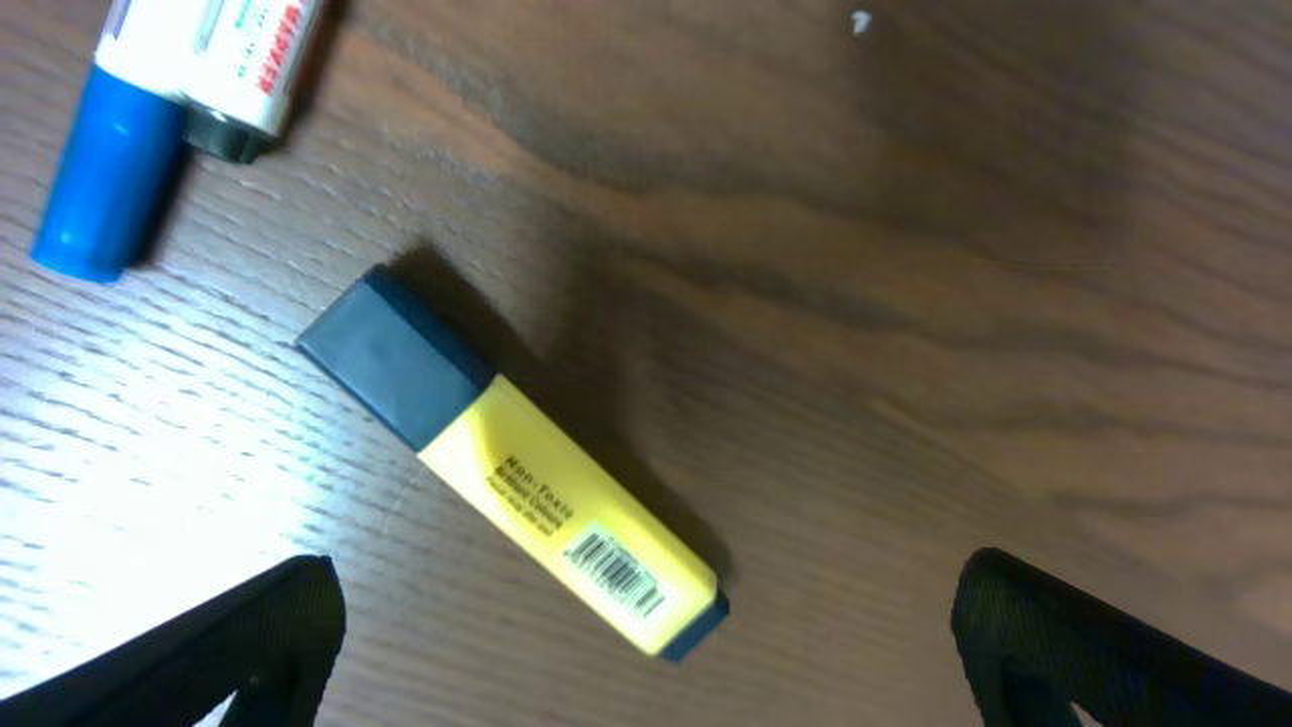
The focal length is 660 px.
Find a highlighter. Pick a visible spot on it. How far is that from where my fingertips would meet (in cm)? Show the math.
Where the fingertips would meet: at (638, 601), depth ~ 9.5 cm
Highlighter: at (477, 433), depth ~ 13.7 cm
Ahead = object depth - fingertip depth = 13.7 - 9.5 = 4.2 cm
Right of the fingertips ~ -3.4 cm
Down from the fingertips ~ -2.0 cm
Distance = sqrt(ahead**2 + right**2 + down**2) = sqrt(4.2**2 + (-3.4)**2 + (-2.0)**2) = 5.8 cm
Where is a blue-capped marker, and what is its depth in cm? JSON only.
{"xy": [124, 152], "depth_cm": 11.8}
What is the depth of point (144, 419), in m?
0.140
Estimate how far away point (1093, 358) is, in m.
0.178
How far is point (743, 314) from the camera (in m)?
0.159
